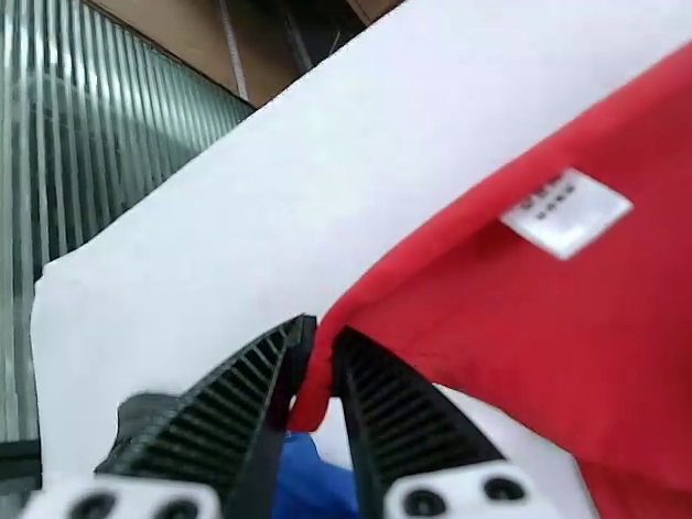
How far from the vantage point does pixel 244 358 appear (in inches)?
4.41

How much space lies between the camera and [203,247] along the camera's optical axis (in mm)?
444

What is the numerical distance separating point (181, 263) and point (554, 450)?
33.7 cm

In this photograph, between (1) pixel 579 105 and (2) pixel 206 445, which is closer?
(2) pixel 206 445

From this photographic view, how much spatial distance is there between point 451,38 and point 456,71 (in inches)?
1.15

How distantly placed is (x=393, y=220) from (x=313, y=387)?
0.236 meters

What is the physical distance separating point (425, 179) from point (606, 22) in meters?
0.144

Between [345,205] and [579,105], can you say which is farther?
[345,205]

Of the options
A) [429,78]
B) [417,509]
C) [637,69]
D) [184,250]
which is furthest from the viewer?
[184,250]

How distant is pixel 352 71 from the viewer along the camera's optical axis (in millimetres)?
407

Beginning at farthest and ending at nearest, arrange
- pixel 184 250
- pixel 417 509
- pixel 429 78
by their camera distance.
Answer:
pixel 184 250 > pixel 429 78 > pixel 417 509

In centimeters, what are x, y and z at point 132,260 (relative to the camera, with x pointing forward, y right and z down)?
(49.4, -21.1, 0.1)

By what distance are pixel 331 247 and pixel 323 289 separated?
0.032 m

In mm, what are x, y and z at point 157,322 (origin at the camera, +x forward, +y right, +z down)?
(451, -171, 57)

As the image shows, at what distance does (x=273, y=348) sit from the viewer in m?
0.118

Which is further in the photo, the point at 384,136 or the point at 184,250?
the point at 184,250

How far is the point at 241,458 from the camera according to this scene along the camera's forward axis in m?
0.085

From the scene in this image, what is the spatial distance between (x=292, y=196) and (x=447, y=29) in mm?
172

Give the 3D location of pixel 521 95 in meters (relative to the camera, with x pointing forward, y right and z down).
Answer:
(0.326, 0.114, -0.107)

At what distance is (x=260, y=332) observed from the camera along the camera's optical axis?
1.266 ft

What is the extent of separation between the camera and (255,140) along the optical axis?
17.52 inches

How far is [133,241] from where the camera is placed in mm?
500

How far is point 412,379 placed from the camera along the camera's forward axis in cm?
10.5
